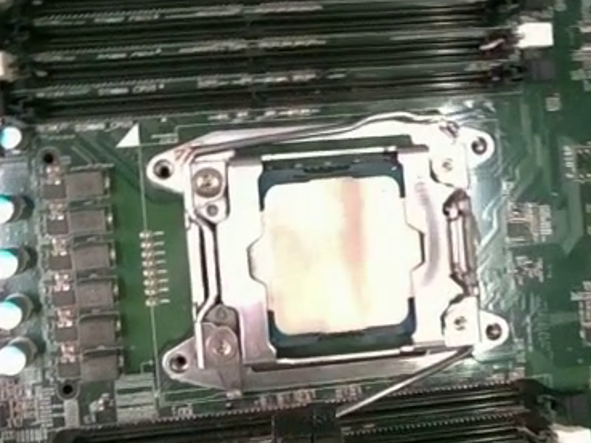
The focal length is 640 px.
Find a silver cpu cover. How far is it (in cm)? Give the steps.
Location: (326, 228)
Endpoints: (190, 265), (474, 237)
Apparent span = sqrt((474 - 190)^2 + (265 - 237)^2) = 285 px
Actual span: about 8.3 cm
Distance from the camera = focal length * actual span / apparent span = 640 * 8.3 / 285 = 18.6 cm
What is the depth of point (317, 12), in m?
0.186
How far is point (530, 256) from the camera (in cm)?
19.4
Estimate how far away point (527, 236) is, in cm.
19.4
